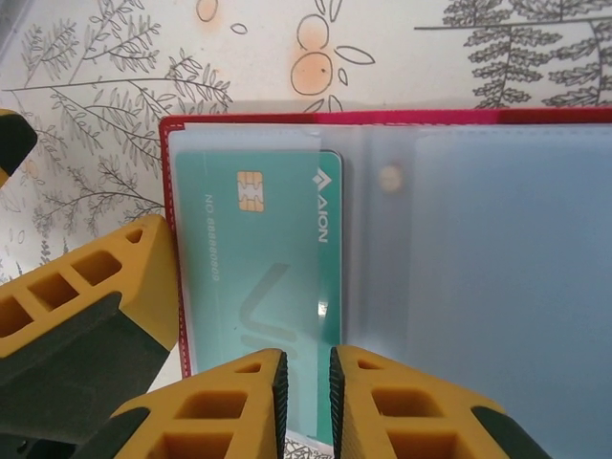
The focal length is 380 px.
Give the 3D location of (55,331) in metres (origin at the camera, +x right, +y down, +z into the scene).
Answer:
(-0.057, 0.023, 0.084)

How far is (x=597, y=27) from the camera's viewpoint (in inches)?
2.68

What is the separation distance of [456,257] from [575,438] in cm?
4.5

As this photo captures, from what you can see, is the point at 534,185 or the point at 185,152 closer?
the point at 534,185

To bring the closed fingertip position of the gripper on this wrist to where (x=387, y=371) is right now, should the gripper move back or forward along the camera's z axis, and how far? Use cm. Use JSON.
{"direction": "back", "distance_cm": 1.7}

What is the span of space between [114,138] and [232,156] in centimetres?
7.7

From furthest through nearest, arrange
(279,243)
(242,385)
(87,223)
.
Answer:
1. (87,223)
2. (279,243)
3. (242,385)

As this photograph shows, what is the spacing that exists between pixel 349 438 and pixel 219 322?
67 mm

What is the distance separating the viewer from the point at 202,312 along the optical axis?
123mm

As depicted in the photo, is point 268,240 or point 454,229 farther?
point 268,240

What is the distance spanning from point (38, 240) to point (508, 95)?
232 mm

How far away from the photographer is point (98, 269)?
0.350ft

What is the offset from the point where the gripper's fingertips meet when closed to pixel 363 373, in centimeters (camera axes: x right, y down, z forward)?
(1.1, -0.5, -1.8)

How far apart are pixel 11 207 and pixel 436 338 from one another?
242 millimetres

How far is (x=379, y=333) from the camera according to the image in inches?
3.83

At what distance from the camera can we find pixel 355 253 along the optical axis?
3.74 inches

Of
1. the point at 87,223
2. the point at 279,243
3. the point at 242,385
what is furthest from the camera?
the point at 87,223

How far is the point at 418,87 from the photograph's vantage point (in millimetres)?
86

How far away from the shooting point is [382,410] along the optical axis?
7.3cm

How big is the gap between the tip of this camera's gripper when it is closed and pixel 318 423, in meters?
0.032

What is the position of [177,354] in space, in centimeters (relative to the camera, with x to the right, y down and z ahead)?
(-5.5, 5.3, 15.9)

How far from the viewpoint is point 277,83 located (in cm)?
10.6

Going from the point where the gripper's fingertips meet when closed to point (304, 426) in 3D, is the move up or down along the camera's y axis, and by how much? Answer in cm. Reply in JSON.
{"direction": "down", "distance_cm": 2.7}

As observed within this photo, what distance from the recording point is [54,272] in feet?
0.317

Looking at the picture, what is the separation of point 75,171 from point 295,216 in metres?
0.129

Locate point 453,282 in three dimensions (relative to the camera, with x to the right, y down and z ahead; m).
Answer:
(0.033, 0.012, 0.085)

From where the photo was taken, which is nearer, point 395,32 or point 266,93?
point 395,32
